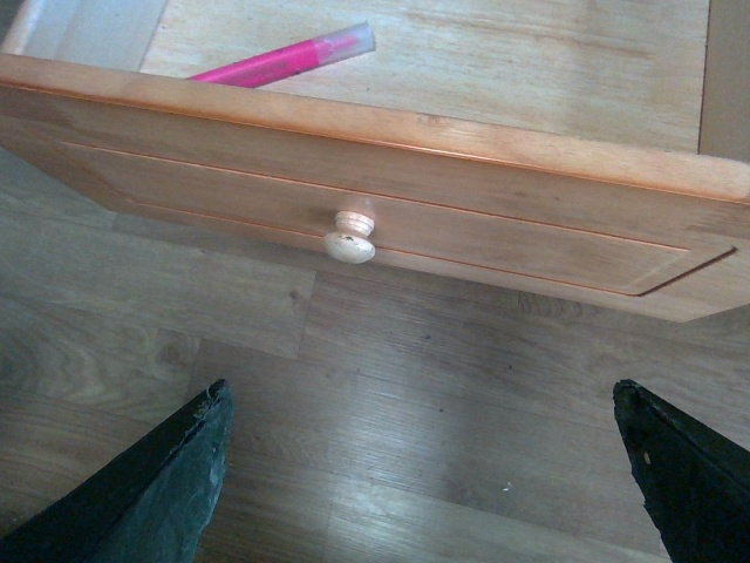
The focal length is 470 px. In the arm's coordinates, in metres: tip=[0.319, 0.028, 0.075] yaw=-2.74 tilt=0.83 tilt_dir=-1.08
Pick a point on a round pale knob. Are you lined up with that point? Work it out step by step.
Round pale knob: at (349, 238)
Where the gripper would land, going straight down: (419, 426)
Gap right in the picture ≈ -0.028 m
Gap up in the picture ≈ 0.072 m
Picture right, in the arm's axes = (cos(yaw), sin(yaw)) = (cos(-2.74), sin(-2.74)) = (-0.920, -0.391)
Picture up, in the arm's axes = (-sin(yaw), cos(yaw)) = (0.391, -0.920)
Move = gap right * picture right + gap up * picture up = -0.028 * (-0.920, -0.391) + 0.072 * (0.391, -0.920) = (0.054, -0.055) m
Goal = tip + move = (0.319, 0.028) + (0.054, -0.055) = (0.373, -0.027) m
Length of the move = sqrt(0.054^2 + (-0.055)^2) = 0.077 m
Lined up (within 0.02 m)? 0.077 >= 0.02, so no
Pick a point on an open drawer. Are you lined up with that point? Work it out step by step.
Open drawer: at (387, 176)
Where the gripper would land, going straight down: (419, 426)
Gap right in the picture ≈ -0.009 m
Gap up in the picture ≈ 0.079 m
Picture right, in the arm's axes = (cos(yaw), sin(yaw)) = (cos(-2.74), sin(-2.74)) = (-0.920, -0.391)
Picture up, in the arm's axes = (-sin(yaw), cos(yaw)) = (0.391, -0.920)
Move = gap right * picture right + gap up * picture up = -0.009 * (-0.920, -0.391) + 0.079 * (0.391, -0.920) = (0.039, -0.069) m
Goal = tip + move = (0.319, 0.028) + (0.039, -0.069) = (0.358, -0.041) m
Length of the move = sqrt(0.039^2 + (-0.069)^2) = 0.079 m
Lined up (within 0.02 m)? 0.079 >= 0.02, so no
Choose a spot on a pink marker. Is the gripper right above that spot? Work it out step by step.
Pink marker: at (287, 60)
Where the gripper would land, going straight down: (419, 426)
Gap right in the picture ≈ -0.074 m
Gap up in the picture ≈ 0.200 m
Picture right, in the arm's axes = (cos(yaw), sin(yaw)) = (cos(-2.74), sin(-2.74)) = (-0.920, -0.391)
Picture up, in the arm's axes = (-sin(yaw), cos(yaw)) = (0.391, -0.920)
Move = gap right * picture right + gap up * picture up = -0.074 * (-0.920, -0.391) + 0.200 * (0.391, -0.920) = (0.146, -0.155) m
Goal = tip + move = (0.319, 0.028) + (0.146, -0.155) = (0.465, -0.127) m
Length of the move = sqrt(0.146^2 + (-0.155)^2) = 0.213 m
Lined up (within 0.02 m)? 0.213 >= 0.02, so no
